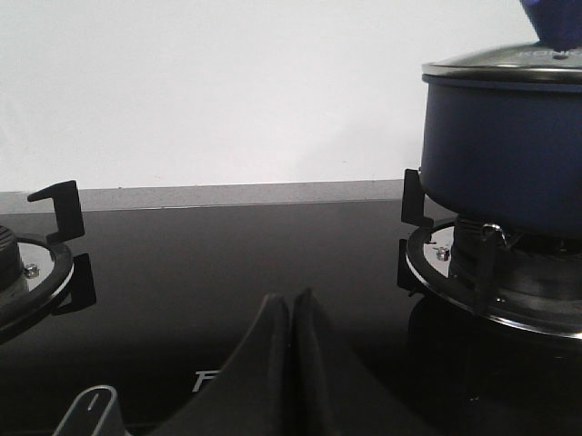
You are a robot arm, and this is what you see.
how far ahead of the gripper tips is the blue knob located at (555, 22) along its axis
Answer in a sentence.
In the pointing direction, the distance still to close between the jaws and the blue knob located at (555, 22) is 19.1 centimetres.
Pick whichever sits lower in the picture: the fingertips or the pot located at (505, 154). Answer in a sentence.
In the picture, the fingertips appear lower than the pot located at (505, 154).
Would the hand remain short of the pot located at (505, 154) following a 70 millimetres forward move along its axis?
yep
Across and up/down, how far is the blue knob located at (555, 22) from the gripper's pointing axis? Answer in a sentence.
To line the gripper up with the blue knob located at (555, 22) in its own frame, it should move 16.1 centimetres right and 7.7 centimetres up.
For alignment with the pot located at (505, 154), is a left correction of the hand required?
nope
